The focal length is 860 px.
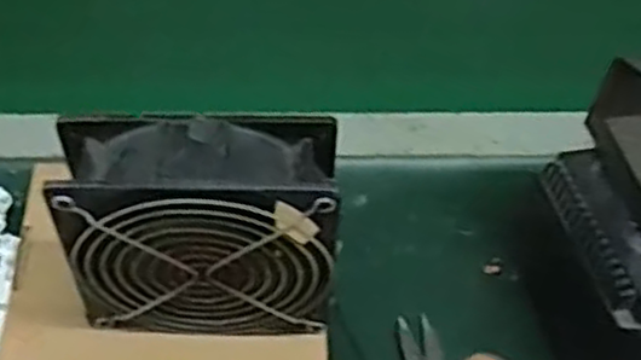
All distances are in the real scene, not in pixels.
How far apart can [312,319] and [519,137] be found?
22.3 centimetres

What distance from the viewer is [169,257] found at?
0.37 meters

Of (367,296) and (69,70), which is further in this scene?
(69,70)

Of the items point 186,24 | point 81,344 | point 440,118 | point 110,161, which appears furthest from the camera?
point 186,24

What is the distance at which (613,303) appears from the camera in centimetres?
43.1

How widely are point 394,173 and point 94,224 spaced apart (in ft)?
0.84

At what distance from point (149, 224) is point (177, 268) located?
35mm

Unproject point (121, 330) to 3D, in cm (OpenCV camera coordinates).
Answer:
(-9.9, 7.5, 42.1)

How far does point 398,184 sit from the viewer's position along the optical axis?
0.55m

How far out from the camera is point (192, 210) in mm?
344

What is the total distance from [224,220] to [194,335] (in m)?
0.10

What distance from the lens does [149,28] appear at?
65.1 cm

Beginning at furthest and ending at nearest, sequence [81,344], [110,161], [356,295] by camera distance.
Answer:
[356,295] > [81,344] > [110,161]

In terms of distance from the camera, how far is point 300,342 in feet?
1.40

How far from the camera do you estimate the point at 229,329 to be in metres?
0.42

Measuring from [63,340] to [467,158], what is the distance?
28.3cm

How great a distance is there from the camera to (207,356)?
42.3 centimetres

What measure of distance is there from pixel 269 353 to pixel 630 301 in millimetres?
174

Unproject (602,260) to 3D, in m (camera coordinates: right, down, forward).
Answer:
(0.136, 0.039, 0.437)

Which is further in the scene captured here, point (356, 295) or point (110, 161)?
point (356, 295)

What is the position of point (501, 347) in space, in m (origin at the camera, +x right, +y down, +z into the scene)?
(0.099, 0.093, 0.491)

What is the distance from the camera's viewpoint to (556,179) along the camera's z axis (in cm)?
47.0
